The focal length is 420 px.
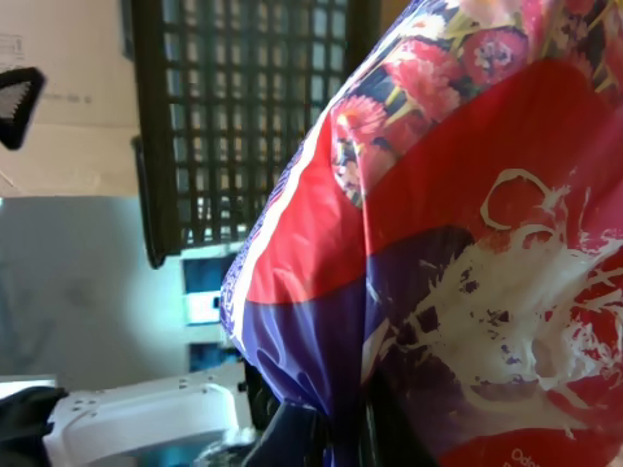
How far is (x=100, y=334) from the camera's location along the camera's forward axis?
92.55 inches

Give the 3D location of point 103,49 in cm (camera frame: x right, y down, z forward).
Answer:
(-29.4, -26.1, 61.4)

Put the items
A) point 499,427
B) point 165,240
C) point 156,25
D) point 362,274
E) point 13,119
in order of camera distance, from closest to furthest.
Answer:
point 362,274 → point 499,427 → point 13,119 → point 156,25 → point 165,240

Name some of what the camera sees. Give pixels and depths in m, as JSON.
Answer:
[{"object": "bag", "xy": [501, 260], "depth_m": 0.089}]

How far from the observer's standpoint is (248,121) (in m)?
0.500

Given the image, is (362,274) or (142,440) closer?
(362,274)

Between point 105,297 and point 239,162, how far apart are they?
6.867 ft

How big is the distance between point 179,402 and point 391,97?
1.483ft

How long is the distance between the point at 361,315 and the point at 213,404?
436 millimetres

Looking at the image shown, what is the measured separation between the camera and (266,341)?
76 millimetres

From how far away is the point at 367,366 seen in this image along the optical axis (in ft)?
0.245

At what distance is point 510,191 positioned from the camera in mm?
85

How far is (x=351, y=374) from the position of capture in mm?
74

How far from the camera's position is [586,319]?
0.097 metres

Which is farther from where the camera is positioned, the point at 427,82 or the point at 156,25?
the point at 156,25

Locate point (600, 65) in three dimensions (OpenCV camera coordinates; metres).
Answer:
(0.060, -0.035, 0.082)

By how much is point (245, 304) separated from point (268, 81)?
1.488 ft

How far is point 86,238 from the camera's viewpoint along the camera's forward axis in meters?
2.167
